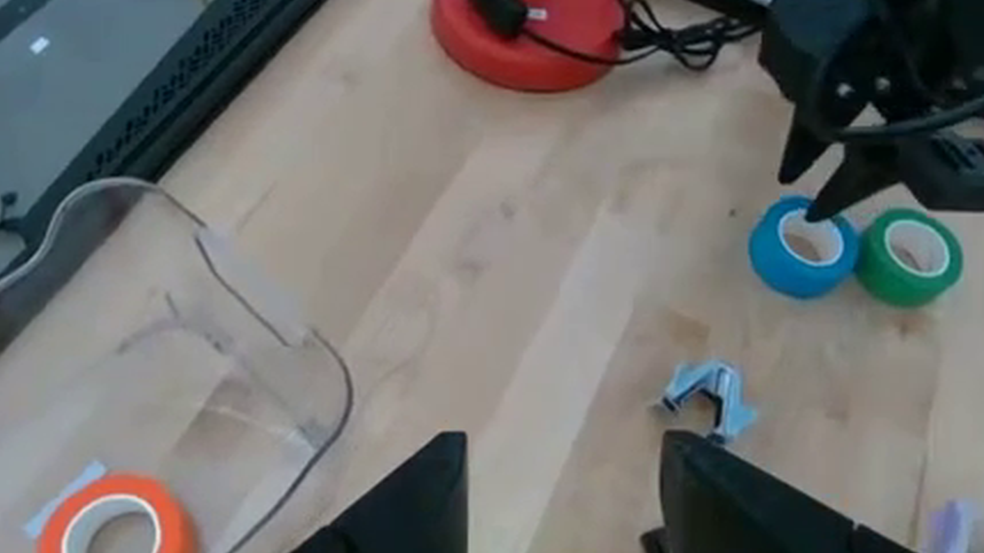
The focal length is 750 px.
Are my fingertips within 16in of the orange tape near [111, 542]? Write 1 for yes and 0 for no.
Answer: 1
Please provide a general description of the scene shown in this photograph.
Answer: The photograph shows a light wooden work surface with rolls of coloured tape, a small light-blue object and a clear plastic container. Dark gripper fingers are visible at the bottom edge, and another black gripper is at the upper right. A round red object with a black cable lies near the top, and a dark-framed object occupies the upper left corner.
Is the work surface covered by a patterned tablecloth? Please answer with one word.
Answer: No
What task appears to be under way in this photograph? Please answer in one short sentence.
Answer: Robotic grippers appear to be picking up rolls of tape and placing them in a clear container.
